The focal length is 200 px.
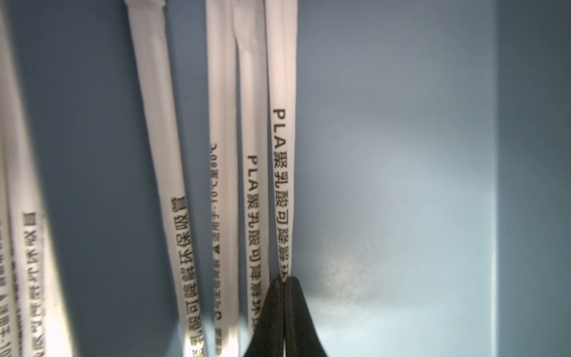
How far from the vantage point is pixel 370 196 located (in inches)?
3.56

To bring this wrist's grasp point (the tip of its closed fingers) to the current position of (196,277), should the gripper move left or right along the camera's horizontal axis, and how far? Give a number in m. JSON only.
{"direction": "left", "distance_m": 0.040}

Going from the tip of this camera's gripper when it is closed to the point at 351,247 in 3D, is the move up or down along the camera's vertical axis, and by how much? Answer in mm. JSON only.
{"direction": "up", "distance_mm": 18}

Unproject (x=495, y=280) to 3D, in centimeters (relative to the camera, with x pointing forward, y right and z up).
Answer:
(9.6, 10.3, -4.8)

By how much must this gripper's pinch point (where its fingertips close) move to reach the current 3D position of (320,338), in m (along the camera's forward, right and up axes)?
(0.004, 0.020, -0.026)

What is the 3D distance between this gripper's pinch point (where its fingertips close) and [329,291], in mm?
24

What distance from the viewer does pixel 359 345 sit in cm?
10.0

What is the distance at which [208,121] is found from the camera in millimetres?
84

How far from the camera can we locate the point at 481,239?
93 mm

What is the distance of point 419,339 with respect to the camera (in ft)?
0.327

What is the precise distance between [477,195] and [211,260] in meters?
0.125

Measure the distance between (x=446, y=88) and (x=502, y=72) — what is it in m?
0.024

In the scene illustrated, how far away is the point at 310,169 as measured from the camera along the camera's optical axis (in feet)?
0.292

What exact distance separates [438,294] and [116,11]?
17.5 cm

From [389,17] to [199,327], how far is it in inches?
6.11

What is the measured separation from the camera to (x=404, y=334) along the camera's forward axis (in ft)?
0.326

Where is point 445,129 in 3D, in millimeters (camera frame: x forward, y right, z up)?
(86, 71, 18)

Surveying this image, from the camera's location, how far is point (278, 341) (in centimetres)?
6.2

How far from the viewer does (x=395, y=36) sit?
0.269 feet

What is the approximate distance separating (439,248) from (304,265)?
0.064m

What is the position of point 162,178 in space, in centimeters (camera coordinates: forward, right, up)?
(8.5, -5.0, -0.2)

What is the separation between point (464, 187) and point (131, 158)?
0.143m
